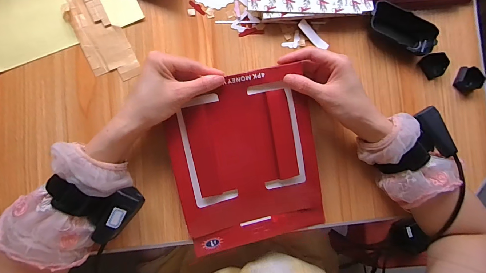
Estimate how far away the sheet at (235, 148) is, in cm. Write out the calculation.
Edges: (228, 76), (264, 239)
Actual span ≈ 23.1 cm
Span in the image = √((264 - 228)² + (239 - 76)²) = 167 px
Focal length ≈ 270 px
Distance from the camera = focal length · actual span / span in the image = 270 · 23.1 / 167 = 37.3 cm
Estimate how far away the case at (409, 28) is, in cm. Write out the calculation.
Edges: (372, 11), (435, 45)
Actual span ≈ 11.3 cm
Span in the image = √((435 - 372)² + (45 - 11)²) = 72 px
Distance from the camera = focal length · actual span / span in the image = 270 · 11.3 / 72 = 42.4 cm
